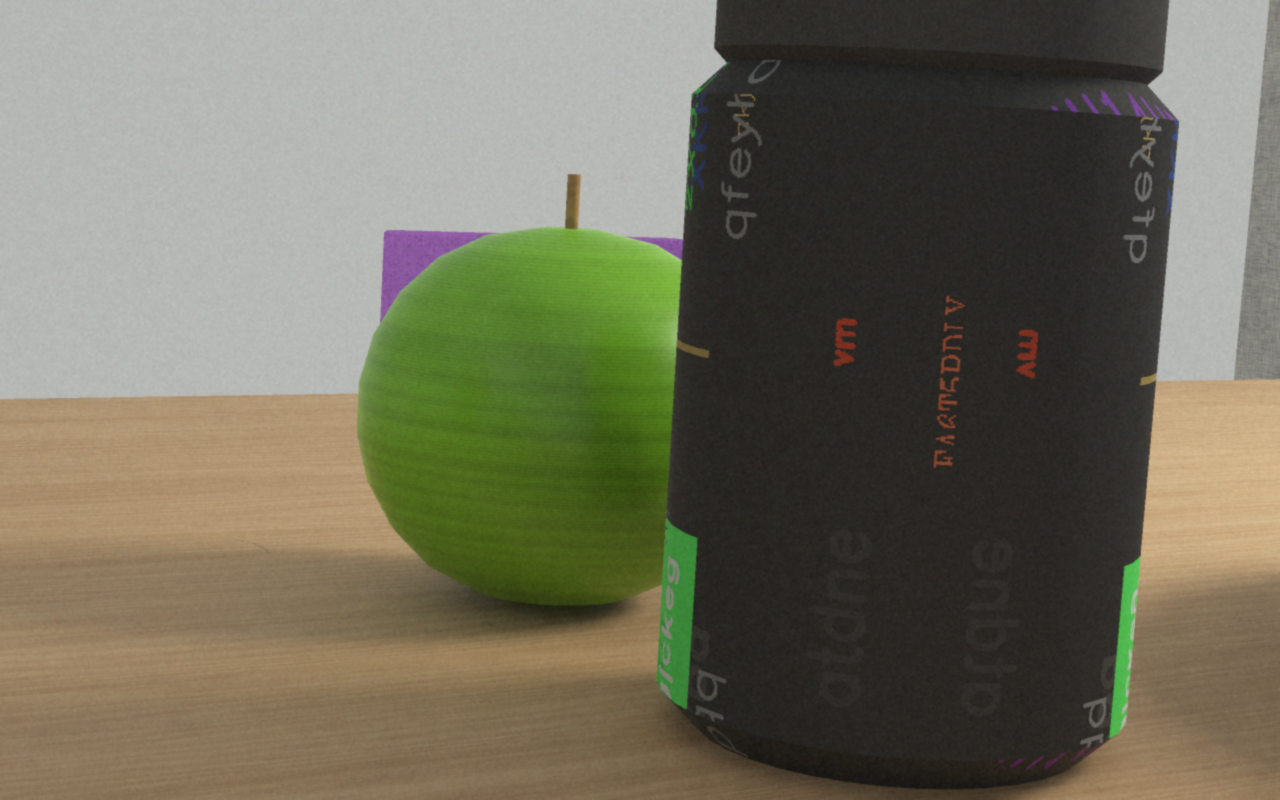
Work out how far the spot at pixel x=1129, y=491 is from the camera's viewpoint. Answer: Approx. 30.2 cm.
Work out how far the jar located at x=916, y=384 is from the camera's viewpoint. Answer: Approx. 28.4 cm.
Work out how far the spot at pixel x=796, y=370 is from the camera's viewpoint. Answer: Approx. 29.0 cm.
